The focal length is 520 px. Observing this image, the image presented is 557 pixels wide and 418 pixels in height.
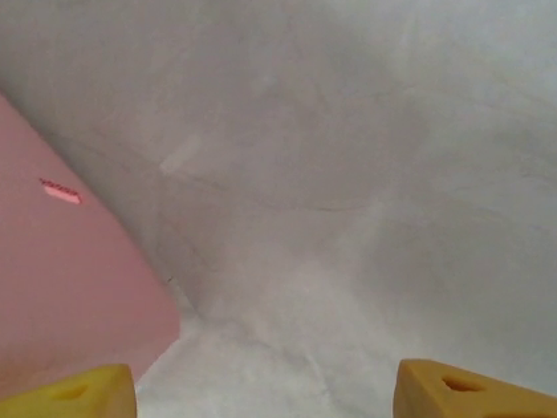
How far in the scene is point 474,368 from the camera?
0.14 m

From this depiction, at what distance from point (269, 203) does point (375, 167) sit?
34 mm

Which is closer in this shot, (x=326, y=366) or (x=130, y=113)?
(x=326, y=366)

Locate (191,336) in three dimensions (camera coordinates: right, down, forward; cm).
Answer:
(-2.7, 4.0, 16.3)

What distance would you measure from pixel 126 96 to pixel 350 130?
0.257 feet

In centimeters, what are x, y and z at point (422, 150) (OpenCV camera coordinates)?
(4.1, -1.7, 15.2)

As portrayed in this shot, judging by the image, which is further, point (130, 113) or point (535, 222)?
point (130, 113)

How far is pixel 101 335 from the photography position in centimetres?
11.3

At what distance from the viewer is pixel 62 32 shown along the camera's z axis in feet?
0.61

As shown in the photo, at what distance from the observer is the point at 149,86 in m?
0.17

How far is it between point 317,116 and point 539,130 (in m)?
0.06

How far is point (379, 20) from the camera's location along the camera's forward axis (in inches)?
6.24

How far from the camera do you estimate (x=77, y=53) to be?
183mm

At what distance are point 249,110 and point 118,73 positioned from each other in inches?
2.01

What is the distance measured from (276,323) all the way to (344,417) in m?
0.03

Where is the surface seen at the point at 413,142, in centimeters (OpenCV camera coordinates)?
(3.9, -1.9, 15.3)

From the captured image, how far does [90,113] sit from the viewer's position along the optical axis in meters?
0.18

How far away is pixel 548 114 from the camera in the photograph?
14.5cm

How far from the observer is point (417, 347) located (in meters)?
0.15

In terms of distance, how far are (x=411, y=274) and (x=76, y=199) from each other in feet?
0.34

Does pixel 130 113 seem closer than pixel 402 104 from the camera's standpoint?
No
